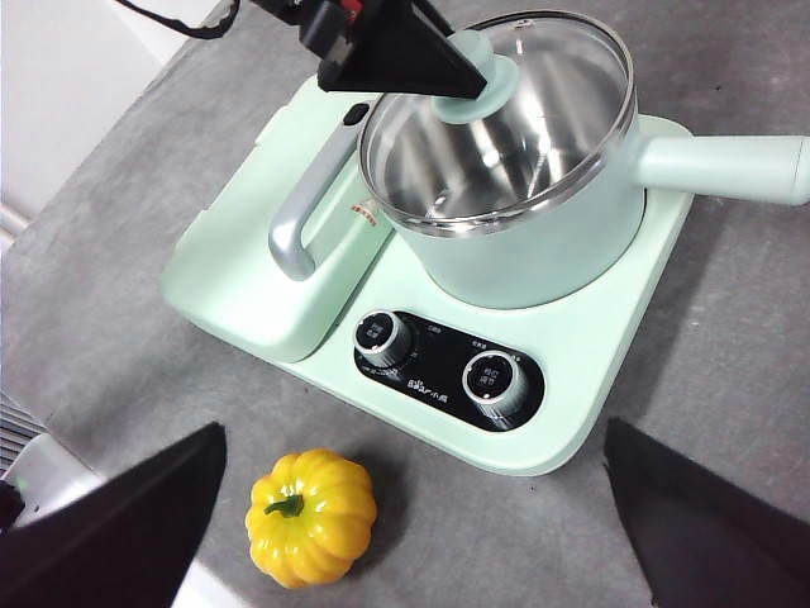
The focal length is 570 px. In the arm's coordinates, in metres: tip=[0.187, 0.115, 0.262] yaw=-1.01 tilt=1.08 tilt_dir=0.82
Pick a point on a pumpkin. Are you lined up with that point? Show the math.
Pumpkin: pixel (313, 517)
Where the gripper would land if it went straight down: below the picture
Error right in the picture ~ -0.154 m
Error up in the picture ~ 0.053 m
Picture right, in the arm's axes = (cos(yaw), sin(yaw)) = (cos(-1.01), sin(-1.01)) = (0.532, -0.847)
Picture up, in the arm's axes = (-sin(yaw), cos(yaw)) = (0.847, 0.532)
Move = error right * picture right + error up * picture up = -0.154 * (0.532, -0.847) + 0.053 * (0.847, 0.532) = (-0.037, 0.159) m
New position = tip + move = (0.187, 0.115) + (-0.037, 0.159) = (0.150, 0.274) m
Length of the move = sqrt((-0.037)**2 + 0.159**2) = 0.163 m
Lined up (within 0.02 m)? 0.163 >= 0.02, so no
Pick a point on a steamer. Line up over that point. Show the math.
Steamer: pixel (533, 242)
Where the gripper would land if it went straight down: below the picture
Error right in the picture ~ 0.011 m
Error up in the picture ~ 0.154 m
Picture right, in the arm's axes = (cos(yaw), sin(yaw)) = (cos(-1.01), sin(-1.01)) = (0.532, -0.847)
Picture up, in the arm's axes = (-sin(yaw), cos(yaw)) = (0.847, 0.532)
Move = error right * picture right + error up * picture up = 0.011 * (0.532, -0.847) + 0.154 * (0.847, 0.532) = (0.136, 0.073) m
New position = tip + move = (0.187, 0.115) + (0.136, 0.073) = (0.323, 0.188) m
Length of the move = sqrt(0.136**2 + 0.073**2) = 0.154 m
Lined up before the move (within 0.02 m)? 0.154 >= 0.02, so no
